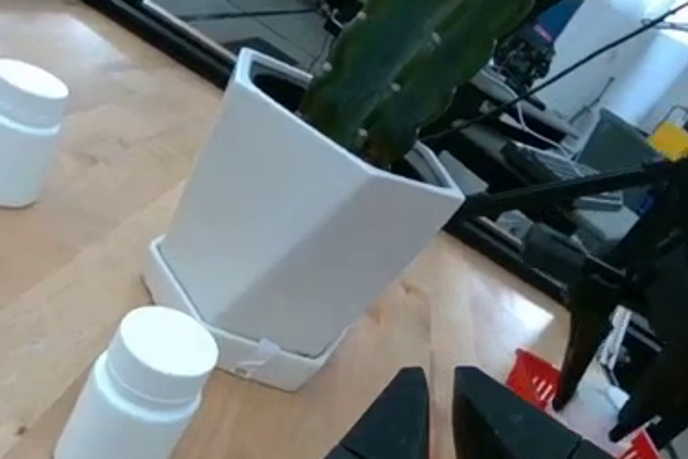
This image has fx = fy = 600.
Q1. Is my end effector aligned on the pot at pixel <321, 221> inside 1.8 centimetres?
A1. no

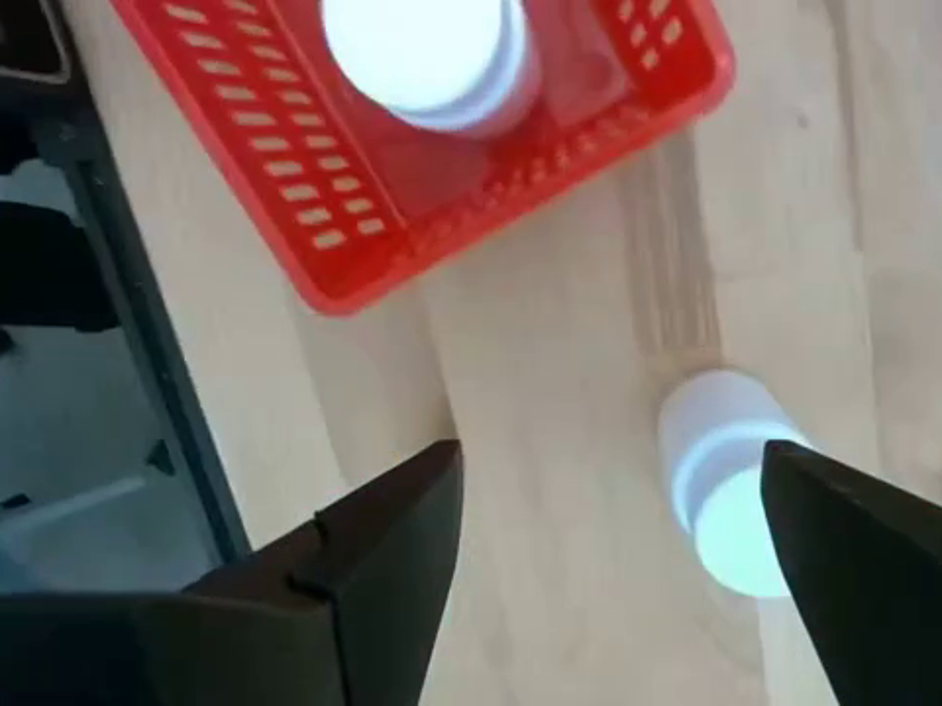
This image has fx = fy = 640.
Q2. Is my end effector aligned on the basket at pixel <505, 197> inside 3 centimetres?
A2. no

